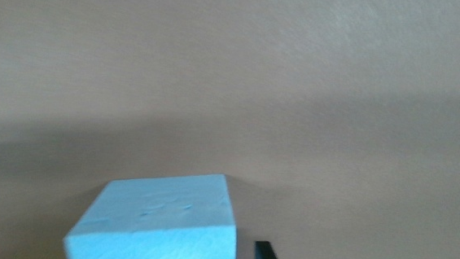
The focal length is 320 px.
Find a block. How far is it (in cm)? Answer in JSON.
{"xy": [151, 248], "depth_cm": 10.7}
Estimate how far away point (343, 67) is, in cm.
15.4
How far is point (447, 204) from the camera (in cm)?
16.7
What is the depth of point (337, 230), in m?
0.170
